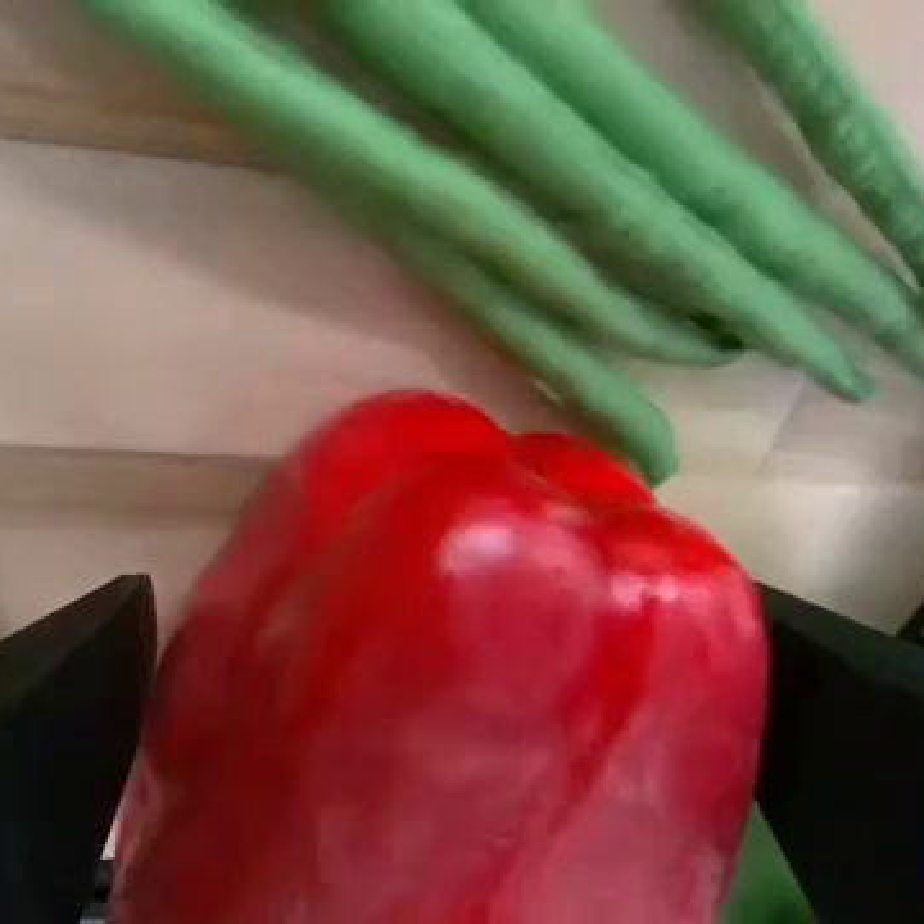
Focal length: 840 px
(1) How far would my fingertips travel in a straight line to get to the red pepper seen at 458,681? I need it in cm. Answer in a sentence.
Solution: Distance is 3.6 cm.
